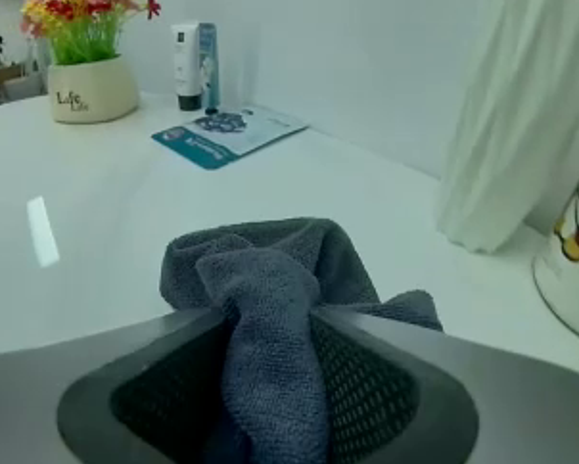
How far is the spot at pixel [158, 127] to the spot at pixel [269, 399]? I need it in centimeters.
approx. 31.7cm

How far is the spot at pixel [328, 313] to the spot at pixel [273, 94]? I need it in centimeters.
approx. 30.9cm

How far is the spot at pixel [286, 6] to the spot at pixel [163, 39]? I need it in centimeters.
approx. 31.9cm

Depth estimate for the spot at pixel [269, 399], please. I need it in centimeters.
approx. 9.2cm

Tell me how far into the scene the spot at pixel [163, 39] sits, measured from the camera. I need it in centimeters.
approx. 44.0cm

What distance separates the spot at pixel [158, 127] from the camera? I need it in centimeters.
approx. 30.8cm

